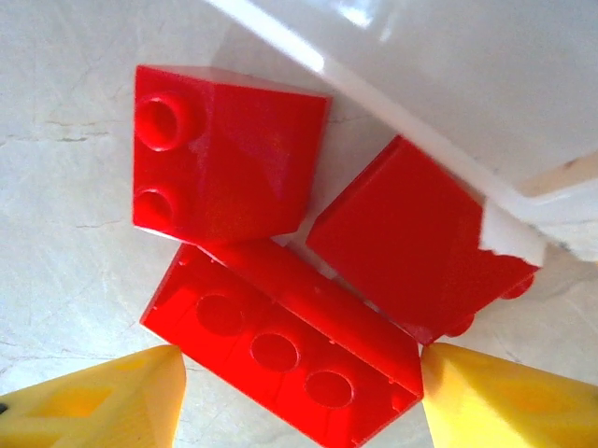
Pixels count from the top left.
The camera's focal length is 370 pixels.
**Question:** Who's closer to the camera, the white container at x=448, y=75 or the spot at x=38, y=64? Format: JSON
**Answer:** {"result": "white container at x=448, y=75"}

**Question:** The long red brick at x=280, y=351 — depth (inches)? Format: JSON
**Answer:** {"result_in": 3.4}

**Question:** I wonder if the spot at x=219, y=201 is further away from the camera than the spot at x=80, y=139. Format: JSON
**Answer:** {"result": false}

